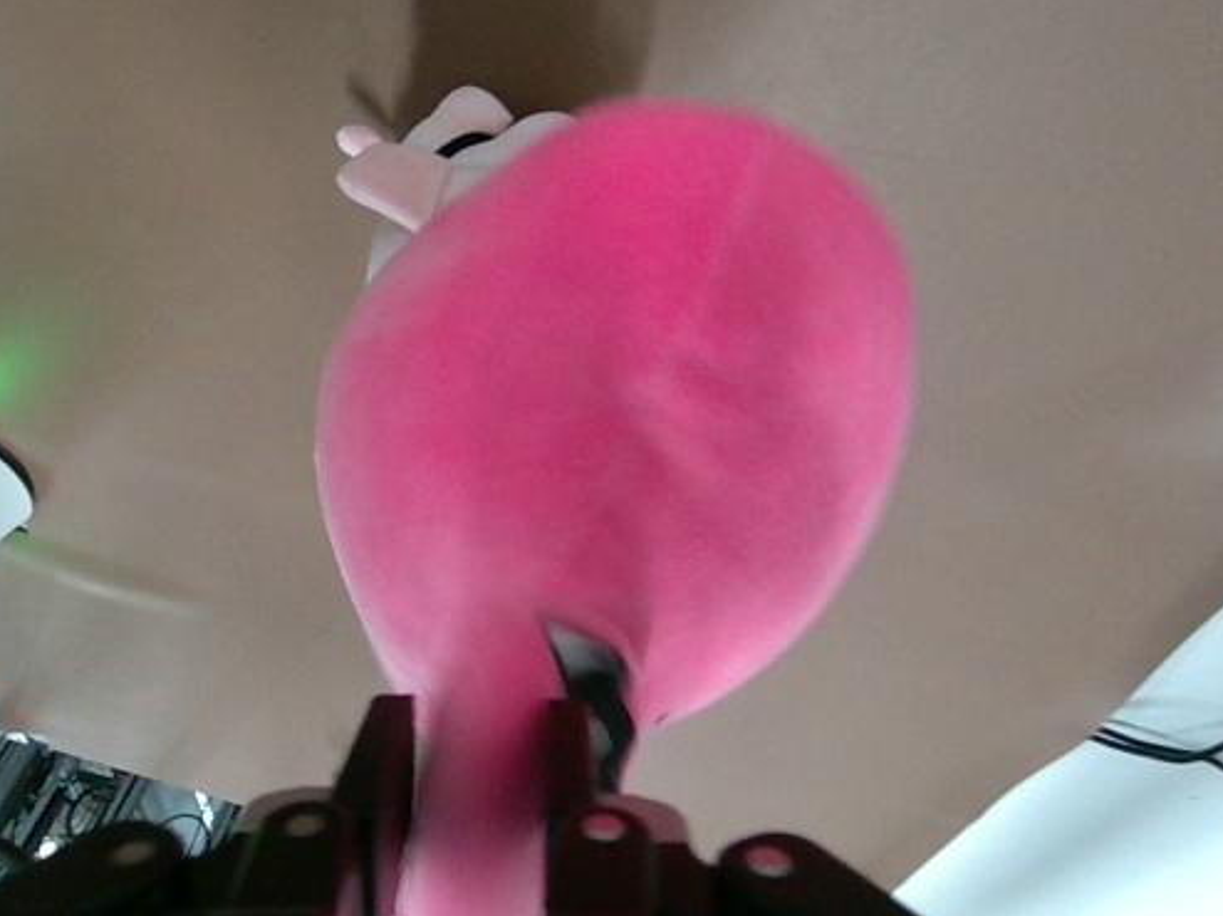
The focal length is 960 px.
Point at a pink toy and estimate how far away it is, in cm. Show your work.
Pixel: (615, 397)
Opposite edges: (329, 530), (851, 562)
Size in pixels = sqrt((851 - 329)^2 + (562 - 530)^2) = 523 px
True size ≈ 9.9 cm
Distance from the camera = focal length * true size / size in pixels = 960 * 9.9 / 523 = 18.2 cm
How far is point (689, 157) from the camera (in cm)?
18.3
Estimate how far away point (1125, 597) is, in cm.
66.5
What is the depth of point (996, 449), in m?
0.597
